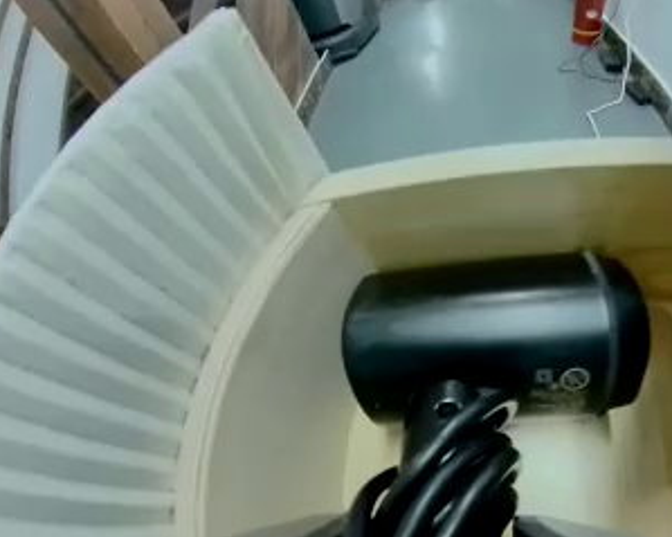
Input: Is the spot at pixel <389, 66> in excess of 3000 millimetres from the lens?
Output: no
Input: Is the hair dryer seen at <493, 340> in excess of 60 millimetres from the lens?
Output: yes
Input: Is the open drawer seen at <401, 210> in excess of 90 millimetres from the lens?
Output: yes
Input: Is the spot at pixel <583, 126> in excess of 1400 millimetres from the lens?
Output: no
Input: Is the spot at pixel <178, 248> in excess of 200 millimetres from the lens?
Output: no
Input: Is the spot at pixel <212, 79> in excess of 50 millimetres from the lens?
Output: yes
